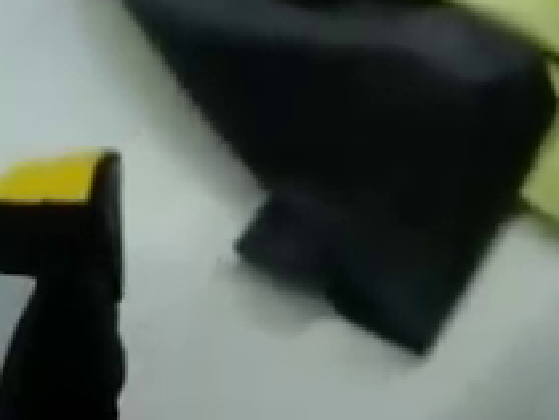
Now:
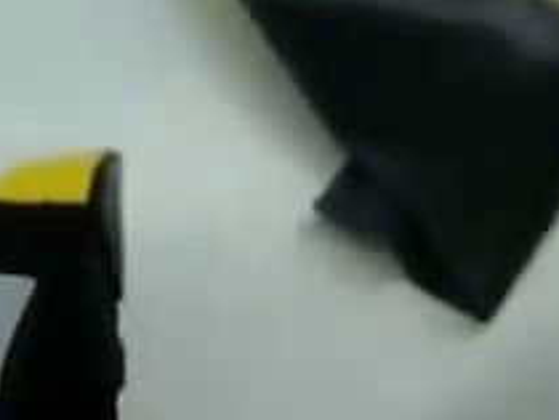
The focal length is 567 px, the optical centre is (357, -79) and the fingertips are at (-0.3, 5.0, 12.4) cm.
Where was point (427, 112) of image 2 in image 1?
[346, 146]
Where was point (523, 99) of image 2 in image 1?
[449, 125]
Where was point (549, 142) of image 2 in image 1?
[482, 164]
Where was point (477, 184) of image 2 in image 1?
[405, 216]
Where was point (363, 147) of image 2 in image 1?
[283, 185]
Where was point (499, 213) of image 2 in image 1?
[430, 243]
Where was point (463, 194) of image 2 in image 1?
[390, 228]
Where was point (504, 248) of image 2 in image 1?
[438, 278]
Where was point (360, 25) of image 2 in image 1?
[275, 55]
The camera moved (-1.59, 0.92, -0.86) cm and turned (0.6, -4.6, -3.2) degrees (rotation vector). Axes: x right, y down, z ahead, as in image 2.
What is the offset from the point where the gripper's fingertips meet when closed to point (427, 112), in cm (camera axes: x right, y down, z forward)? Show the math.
Match in image 1: (346, 146)
Lens distortion: too large to triangulate
Estimated depth ≈ 16.9 cm
Right of the camera ≈ 2.2 cm
Down from the camera ≈ 6.0 cm
From the fingertips = (right, down, depth) − fingertips = (2.2, 6.0, 16.9) − (-0.3, 5.0, 12.4) = (2.5, 1.0, 4.5) cm
Between the fingers? no
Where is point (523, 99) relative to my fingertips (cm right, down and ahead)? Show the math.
Match in image 1: (449, 125)
Lens distortion: significant, but it mostly cancels in the depth
With the camera's turn undone = (449, 125) rotated by (-0.6, 4.6, 3.2) degrees = (485, 141)
Parallax in y = 141 − 99 = 42 px
Pixels from centre = 141 − (-79) = 220 px
Depth = (focal length × move down − pixels from centre × move ahead) / parallax = (567 × 0.92 − 220 × (-0.86)) / 42 = (521.64 − (-189.2)) / 42 = 710.84 / 42 = 16.9 cm
Right of the camera ≈ 5.3 cm
Down from the camera ≈ 5.7 cm
From the fingertips = (right, down, depth) − fingertips = (5.3, 5.7, 16.9) − (-0.3, 5.0, 12.4) = (5.6, 0.7, 4.5) cm
Between the fingers? no
